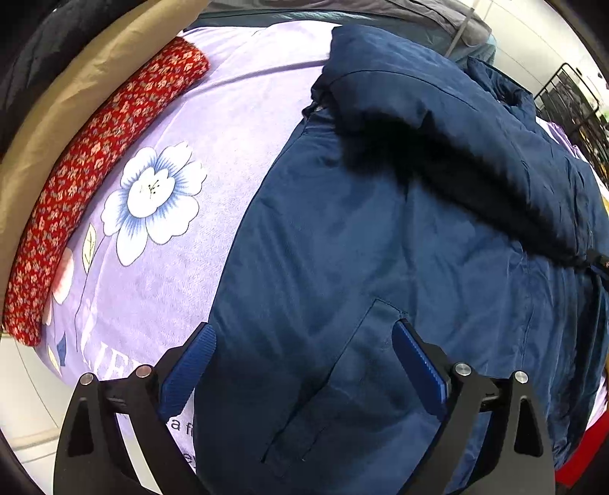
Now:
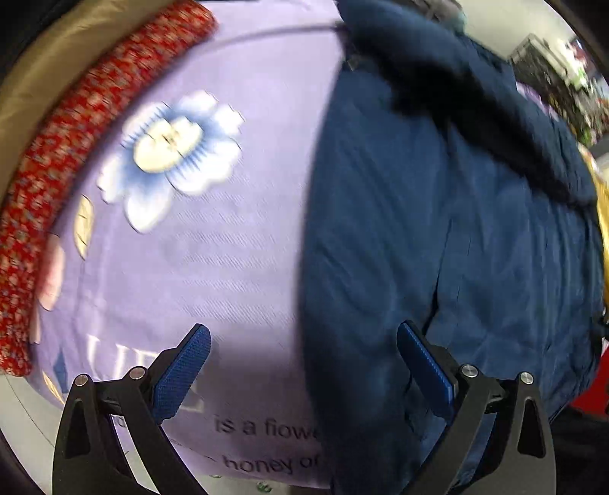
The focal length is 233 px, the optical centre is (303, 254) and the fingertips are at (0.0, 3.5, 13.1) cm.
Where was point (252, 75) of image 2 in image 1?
[228, 124]
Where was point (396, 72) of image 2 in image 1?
[345, 126]
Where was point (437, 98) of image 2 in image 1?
[406, 147]
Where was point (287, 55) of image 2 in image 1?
[265, 100]
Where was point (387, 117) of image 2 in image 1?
[331, 176]
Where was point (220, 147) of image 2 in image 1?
[183, 202]
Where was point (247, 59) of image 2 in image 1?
[228, 105]
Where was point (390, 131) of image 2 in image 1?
[330, 191]
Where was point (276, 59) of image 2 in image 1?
[253, 106]
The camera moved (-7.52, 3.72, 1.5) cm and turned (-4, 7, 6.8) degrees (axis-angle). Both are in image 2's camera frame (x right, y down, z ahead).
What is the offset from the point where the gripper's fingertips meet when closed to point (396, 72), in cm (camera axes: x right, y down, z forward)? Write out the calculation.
Same point in image 1: (345, 126)
Lens distortion: too large to triangulate
Depth ≈ 14.6 cm
Right of the camera ≈ 8.1 cm
Down from the camera ≈ -16.0 cm
From the fingertips = (right, down, depth) - fingertips = (8.1, -16.0, 14.6) - (0.0, 3.5, 13.1) = (8.1, -19.5, 1.5) cm
Between the fingers? no
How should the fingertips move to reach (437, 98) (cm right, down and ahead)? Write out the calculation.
Same point in image 1: (406, 147)
Lens distortion: too large to triangulate
Depth ≈ 15.8 cm
Right of the camera ≈ 12.8 cm
Down from the camera ≈ -15.1 cm
From the fingertips = (right, down, depth) - fingertips = (12.8, -15.1, 15.8) - (0.0, 3.5, 13.1) = (12.8, -18.6, 2.7) cm
Between the fingers? no
